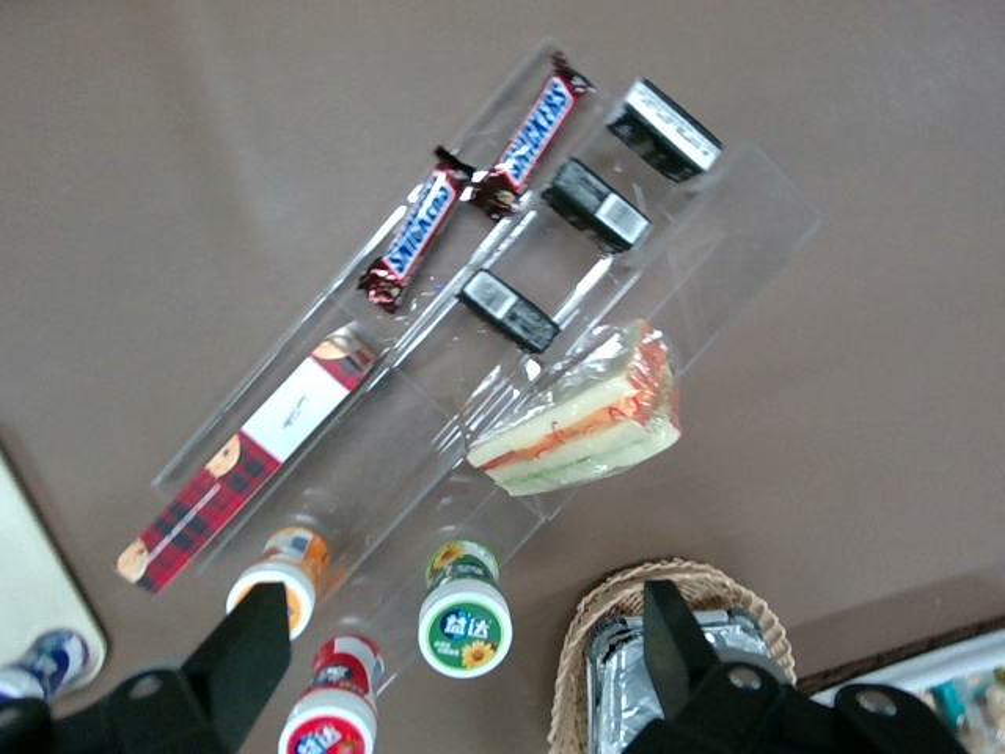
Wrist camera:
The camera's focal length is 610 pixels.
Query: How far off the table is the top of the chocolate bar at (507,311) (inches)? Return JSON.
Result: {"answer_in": 5.7}
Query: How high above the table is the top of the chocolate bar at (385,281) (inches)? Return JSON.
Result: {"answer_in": 2.0}
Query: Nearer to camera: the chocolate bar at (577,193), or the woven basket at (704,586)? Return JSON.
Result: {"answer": "chocolate bar"}
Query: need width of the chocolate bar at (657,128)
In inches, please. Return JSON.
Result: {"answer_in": 1.7}
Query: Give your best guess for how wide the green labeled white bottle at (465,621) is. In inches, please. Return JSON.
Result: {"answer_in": 2.0}
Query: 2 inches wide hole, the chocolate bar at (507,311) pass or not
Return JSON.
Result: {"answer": true}
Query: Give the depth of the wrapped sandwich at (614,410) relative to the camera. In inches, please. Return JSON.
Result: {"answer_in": 12.6}
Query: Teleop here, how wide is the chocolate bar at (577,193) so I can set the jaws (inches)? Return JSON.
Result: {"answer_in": 1.4}
